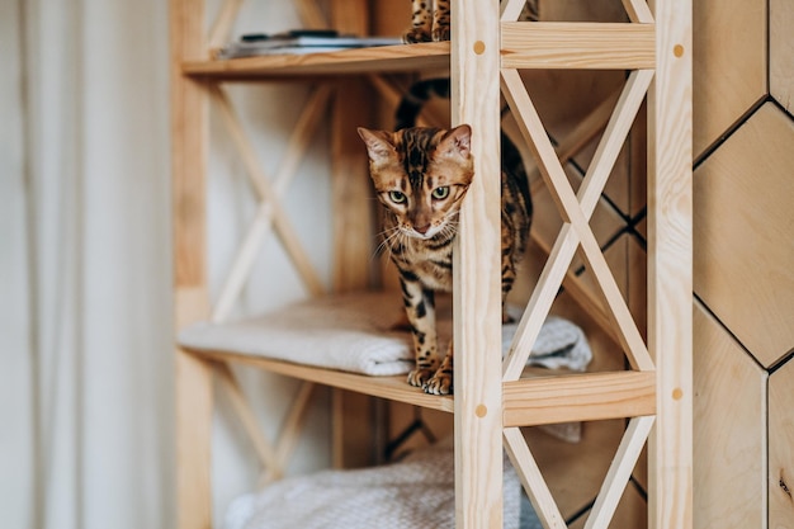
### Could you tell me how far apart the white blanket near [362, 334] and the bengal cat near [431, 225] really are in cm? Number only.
26

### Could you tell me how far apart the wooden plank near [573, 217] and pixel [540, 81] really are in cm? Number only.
31

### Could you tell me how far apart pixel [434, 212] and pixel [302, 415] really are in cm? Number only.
74

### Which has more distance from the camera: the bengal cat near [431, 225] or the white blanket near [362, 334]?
white blanket

